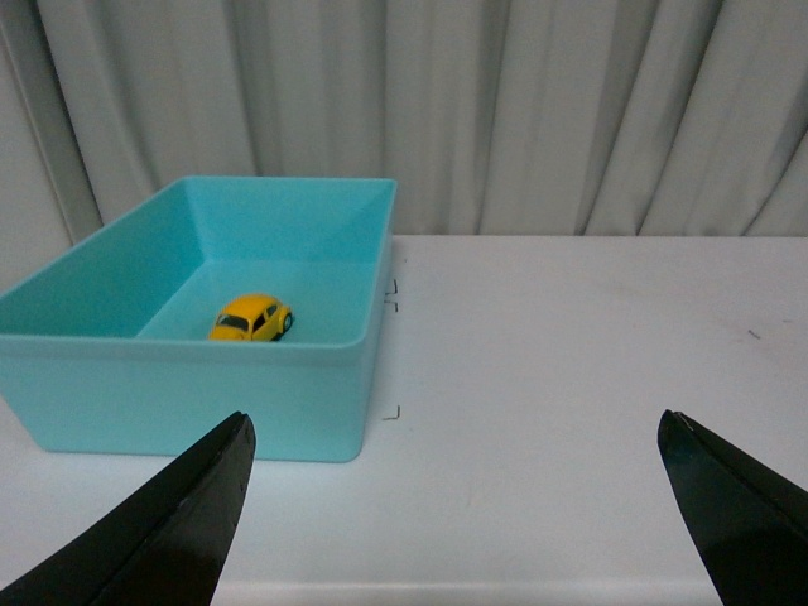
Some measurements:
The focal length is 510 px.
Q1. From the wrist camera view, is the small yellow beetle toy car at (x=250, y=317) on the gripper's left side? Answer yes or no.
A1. yes

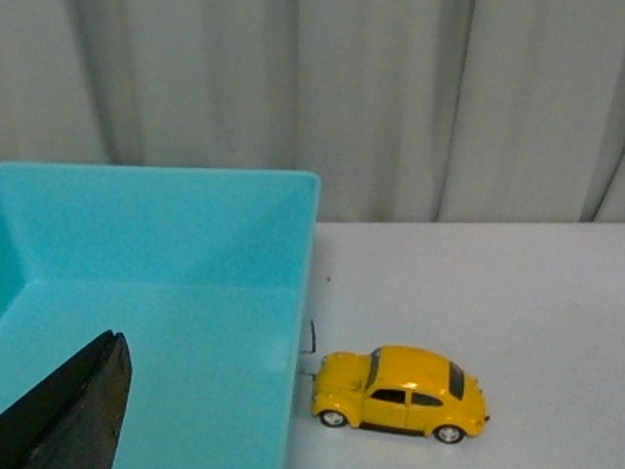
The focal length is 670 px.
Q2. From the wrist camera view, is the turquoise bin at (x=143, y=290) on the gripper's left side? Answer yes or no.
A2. yes

